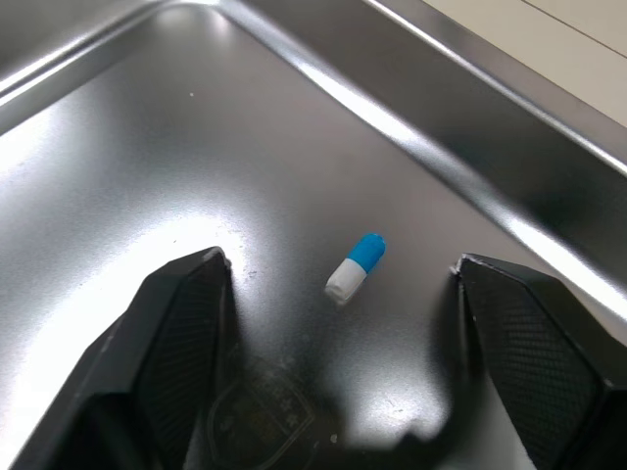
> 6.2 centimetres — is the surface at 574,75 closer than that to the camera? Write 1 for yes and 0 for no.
0
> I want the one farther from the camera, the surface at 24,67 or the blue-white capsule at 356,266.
surface at 24,67
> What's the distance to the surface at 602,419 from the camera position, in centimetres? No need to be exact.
6
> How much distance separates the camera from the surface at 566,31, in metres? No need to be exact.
0.15
